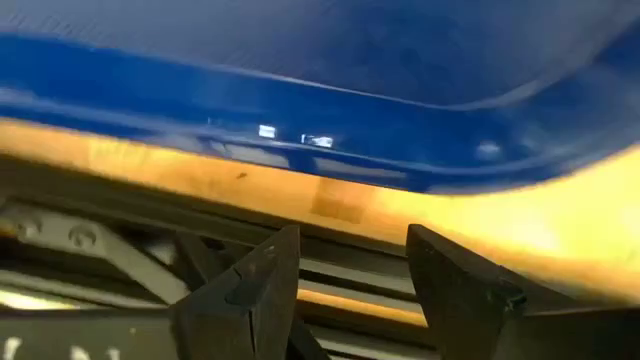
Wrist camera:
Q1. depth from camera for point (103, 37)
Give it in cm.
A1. 10.5 cm

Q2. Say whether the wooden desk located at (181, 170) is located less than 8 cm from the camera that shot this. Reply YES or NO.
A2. NO

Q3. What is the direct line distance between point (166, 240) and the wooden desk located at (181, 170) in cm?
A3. 2.9 cm

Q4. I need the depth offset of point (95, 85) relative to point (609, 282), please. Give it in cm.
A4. -5.0 cm

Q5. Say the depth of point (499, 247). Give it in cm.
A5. 14.9 cm

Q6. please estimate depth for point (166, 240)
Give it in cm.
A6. 12.3 cm

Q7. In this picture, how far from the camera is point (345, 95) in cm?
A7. 11.3 cm

